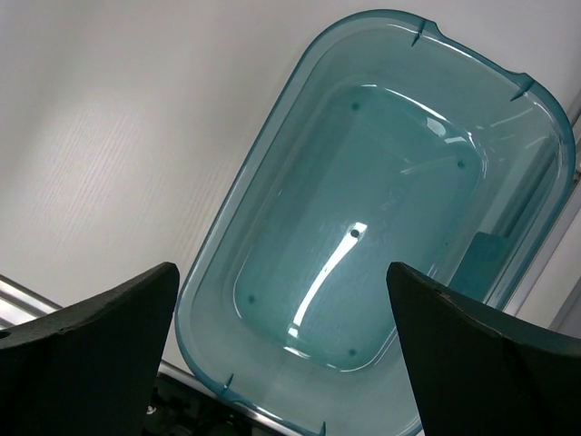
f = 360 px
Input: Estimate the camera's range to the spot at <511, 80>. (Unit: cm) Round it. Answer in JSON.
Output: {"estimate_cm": 29}
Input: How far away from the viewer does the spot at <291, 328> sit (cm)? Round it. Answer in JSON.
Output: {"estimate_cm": 39}
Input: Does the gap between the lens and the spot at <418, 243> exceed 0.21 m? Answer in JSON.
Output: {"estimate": true}
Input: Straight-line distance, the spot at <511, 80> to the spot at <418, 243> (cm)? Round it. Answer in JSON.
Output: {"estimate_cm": 17}
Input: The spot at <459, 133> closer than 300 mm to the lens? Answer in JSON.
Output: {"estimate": false}
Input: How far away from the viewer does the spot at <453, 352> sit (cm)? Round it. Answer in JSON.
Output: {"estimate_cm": 9}
